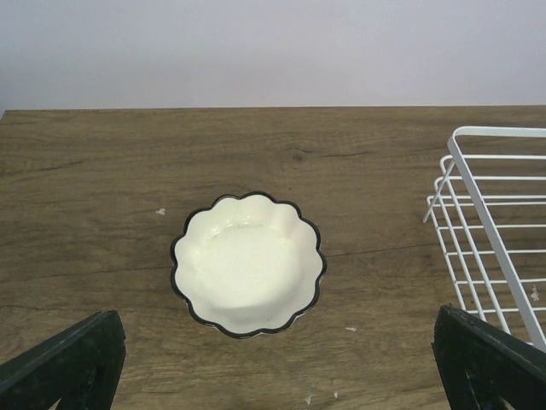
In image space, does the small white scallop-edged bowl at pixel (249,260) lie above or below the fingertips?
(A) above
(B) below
A
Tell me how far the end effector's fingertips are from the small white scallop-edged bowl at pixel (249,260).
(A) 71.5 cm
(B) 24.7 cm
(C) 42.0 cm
B
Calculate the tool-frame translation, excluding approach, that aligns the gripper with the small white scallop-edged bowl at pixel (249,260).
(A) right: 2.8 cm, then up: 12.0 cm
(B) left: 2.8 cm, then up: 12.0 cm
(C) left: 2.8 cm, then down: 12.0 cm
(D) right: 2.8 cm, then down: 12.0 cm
C
